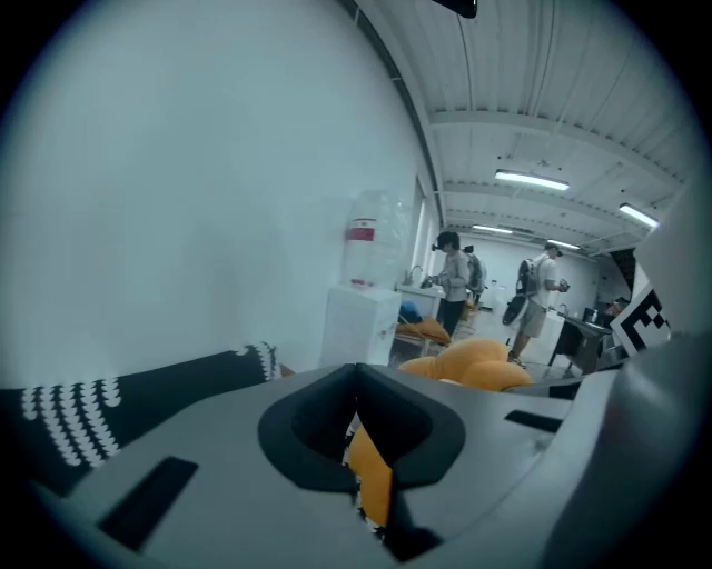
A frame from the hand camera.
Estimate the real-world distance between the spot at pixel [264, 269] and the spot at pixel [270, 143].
~42.4 centimetres
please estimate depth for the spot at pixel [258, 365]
~48.5 centimetres
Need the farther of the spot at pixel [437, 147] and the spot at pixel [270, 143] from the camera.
the spot at pixel [437, 147]
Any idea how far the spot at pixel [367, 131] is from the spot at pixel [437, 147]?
~203.2 centimetres
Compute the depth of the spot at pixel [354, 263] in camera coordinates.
~81.1 centimetres
